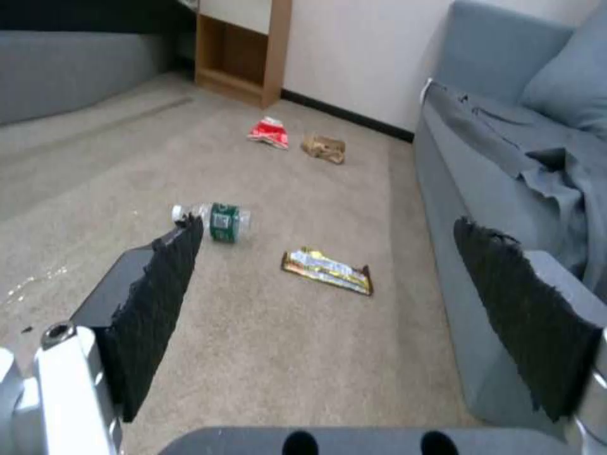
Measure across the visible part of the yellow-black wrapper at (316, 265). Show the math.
Actual size ≈ 21.1 cm
Opposite edges: (283, 256), (371, 282)
Size in the image = √((371 - 283)² + (282 - 256)²) = 92 px
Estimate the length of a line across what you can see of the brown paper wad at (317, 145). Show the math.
Actual size ≈ 17.8 cm
Opposite edges: (303, 141), (344, 154)
Size in the image = √((344 - 303)² + (154 - 141)²) = 43 px
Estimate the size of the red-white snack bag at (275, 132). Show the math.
Actual size ≈ 14.1 cm
Opposite edges: (254, 126), (288, 136)
Size in the image = √((288 - 254)² + (136 - 126)²) = 35 px
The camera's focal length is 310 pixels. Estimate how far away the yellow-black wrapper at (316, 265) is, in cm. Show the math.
Depth = focal length × actual size / size in the image = 310 × 21.1 / 92 = 71.1 cm
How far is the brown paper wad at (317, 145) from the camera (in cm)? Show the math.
Depth = focal length × actual size / size in the image = 310 × 17.8 / 43 = 128.3 cm
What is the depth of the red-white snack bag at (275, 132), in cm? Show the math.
Depth = focal length × actual size / size in the image = 310 × 14.1 / 35 = 124.9 cm
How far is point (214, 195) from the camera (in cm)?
85.5
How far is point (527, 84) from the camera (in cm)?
141.9
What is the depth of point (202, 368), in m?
0.466
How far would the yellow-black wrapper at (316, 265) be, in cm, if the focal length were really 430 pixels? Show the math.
Depth = focal length × actual size / size in the image = 430 × 21.1 / 92 = 98.6 cm
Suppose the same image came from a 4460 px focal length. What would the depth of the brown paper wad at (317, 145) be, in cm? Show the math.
Depth = focal length × actual size / size in the image = 4460 × 17.8 / 43 = 1846.2 cm
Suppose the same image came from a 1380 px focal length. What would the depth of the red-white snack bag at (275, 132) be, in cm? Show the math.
Depth = focal length × actual size / size in the image = 1380 × 14.1 / 35 = 555.9 cm
